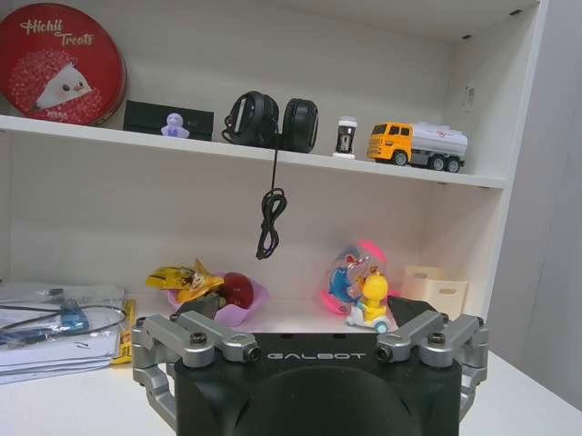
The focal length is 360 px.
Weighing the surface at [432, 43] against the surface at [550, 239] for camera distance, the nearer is the surface at [432, 43].
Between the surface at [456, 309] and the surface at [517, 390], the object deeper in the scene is the surface at [456, 309].
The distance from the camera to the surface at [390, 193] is 89.4 cm.
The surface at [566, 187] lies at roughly 102.2 cm from the camera.
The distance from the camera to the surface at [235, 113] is 62.4 cm.
